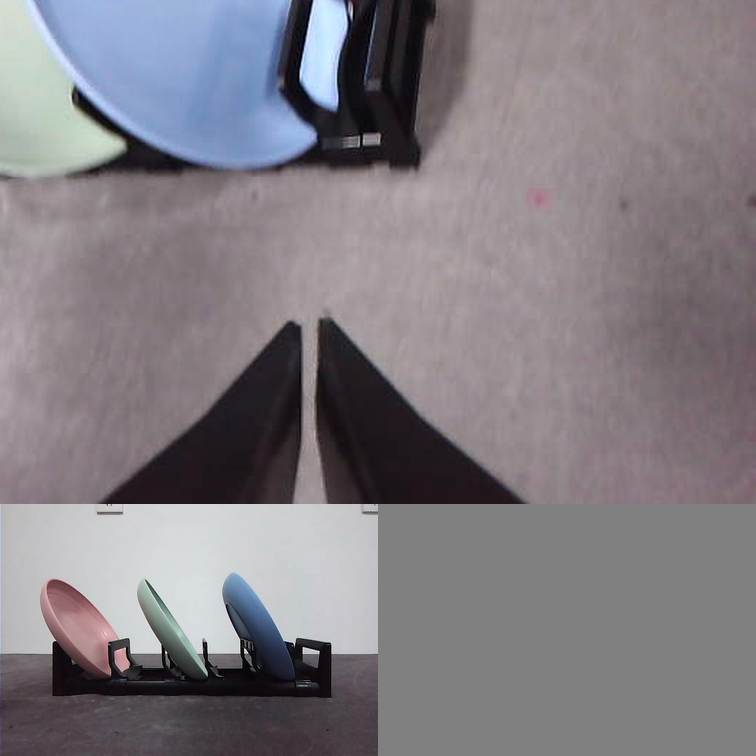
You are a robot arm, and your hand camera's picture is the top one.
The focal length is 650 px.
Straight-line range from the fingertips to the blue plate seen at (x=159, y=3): 26 cm.
